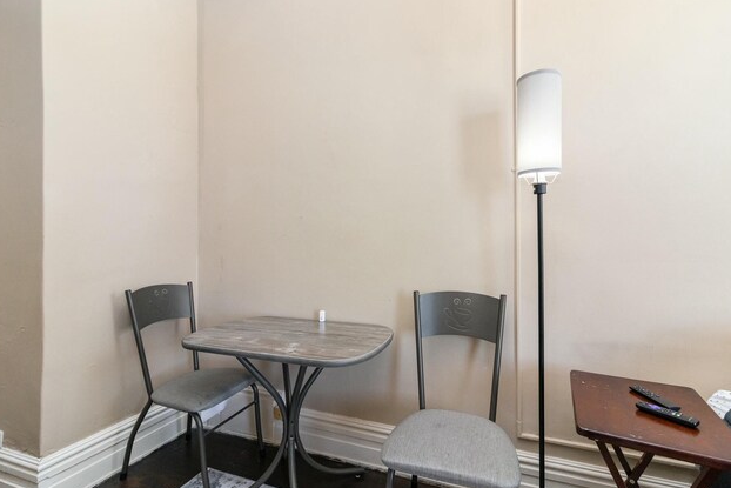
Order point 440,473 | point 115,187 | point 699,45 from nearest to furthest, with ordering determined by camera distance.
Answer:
1. point 440,473
2. point 699,45
3. point 115,187

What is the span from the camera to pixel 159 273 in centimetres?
204

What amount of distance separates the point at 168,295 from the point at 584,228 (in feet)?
7.29

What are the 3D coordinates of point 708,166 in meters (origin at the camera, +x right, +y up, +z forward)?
(1.35, 0.30, 1.34)

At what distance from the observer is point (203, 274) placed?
226 centimetres

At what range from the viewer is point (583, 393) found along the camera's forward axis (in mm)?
1167

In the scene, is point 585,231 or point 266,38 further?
point 266,38

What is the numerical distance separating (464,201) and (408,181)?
307mm

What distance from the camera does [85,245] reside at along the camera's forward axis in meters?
1.68

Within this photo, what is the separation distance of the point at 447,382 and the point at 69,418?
183 centimetres

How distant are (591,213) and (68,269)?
241 cm

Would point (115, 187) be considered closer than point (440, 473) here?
No

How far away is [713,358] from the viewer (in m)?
1.34

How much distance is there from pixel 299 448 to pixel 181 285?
1185 millimetres

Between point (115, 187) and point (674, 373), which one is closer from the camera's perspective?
point (674, 373)

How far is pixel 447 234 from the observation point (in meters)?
1.71

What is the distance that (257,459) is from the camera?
1896 mm

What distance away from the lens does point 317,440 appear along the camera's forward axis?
1940mm

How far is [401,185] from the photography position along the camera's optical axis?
1.79 meters

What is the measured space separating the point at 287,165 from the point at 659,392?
6.52ft

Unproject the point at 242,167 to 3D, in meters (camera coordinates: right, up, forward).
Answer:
(-0.78, 0.49, 2.16)

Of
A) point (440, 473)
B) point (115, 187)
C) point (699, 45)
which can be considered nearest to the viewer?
point (440, 473)

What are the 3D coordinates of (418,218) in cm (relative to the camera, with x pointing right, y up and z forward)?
(28, 13, 176)
